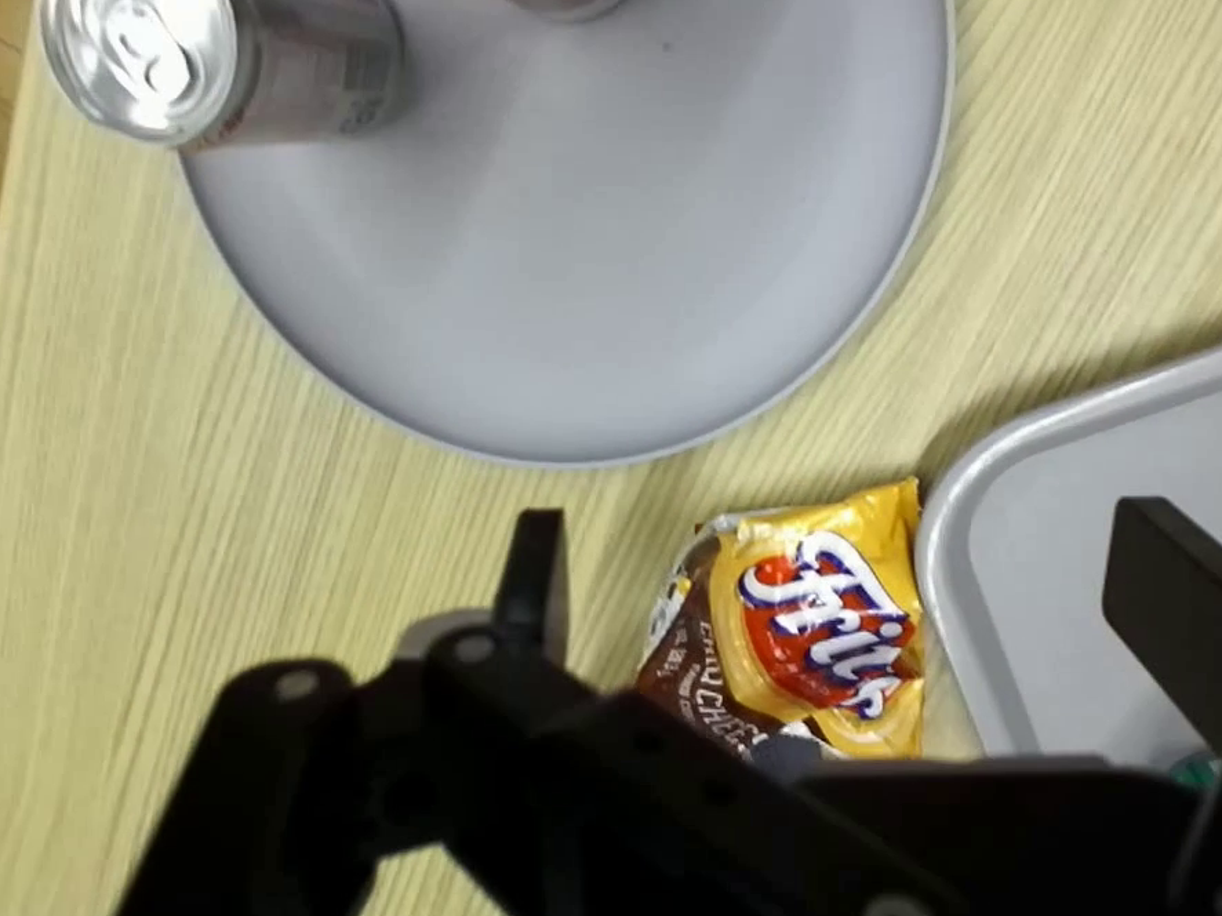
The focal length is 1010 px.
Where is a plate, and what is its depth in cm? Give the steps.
Position in the image: (568, 265)
Opposite edges: (197, 204), (924, 204)
Span in pixels = 924 - 197 = 727 px
Actual span ≈ 25.3 cm
Depth = focal length * actual span / span in pixels = 1010 * 25.3 / 727 = 35.1 cm
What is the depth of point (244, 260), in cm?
36.7
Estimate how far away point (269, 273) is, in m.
0.370
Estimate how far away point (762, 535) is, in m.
0.367
